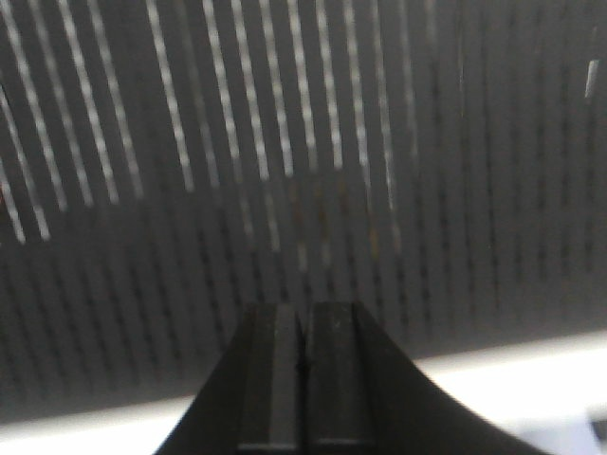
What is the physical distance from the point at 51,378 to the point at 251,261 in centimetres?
16.5

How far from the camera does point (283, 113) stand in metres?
0.292

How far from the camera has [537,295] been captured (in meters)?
0.330

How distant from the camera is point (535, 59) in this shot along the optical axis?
11.35 inches

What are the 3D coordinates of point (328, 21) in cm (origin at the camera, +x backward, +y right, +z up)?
(-27.8, 1.5, 11.3)

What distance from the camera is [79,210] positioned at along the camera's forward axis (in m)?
0.304

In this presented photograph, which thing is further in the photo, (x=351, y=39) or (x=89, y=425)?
(x=89, y=425)

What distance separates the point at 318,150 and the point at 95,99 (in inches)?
5.44

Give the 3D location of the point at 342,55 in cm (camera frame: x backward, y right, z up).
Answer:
(-28.3, 2.4, 9.5)

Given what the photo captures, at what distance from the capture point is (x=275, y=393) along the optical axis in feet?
0.249

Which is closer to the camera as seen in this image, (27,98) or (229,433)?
(229,433)

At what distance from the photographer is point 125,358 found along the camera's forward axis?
33.1cm

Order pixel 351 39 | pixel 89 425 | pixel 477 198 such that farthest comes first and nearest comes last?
pixel 89 425
pixel 477 198
pixel 351 39

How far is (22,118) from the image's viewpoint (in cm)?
28.7

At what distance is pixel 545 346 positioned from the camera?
13.42 inches

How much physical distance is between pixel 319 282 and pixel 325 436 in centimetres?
25.5

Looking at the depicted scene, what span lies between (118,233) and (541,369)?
305mm

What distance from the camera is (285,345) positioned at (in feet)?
0.295

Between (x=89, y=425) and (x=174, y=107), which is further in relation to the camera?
(x=89, y=425)

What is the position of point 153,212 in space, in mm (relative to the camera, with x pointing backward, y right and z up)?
(-305, -97, 0)

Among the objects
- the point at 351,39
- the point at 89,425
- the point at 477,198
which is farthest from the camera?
the point at 89,425

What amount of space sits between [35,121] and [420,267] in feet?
0.859

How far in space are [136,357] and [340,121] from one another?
0.214 meters
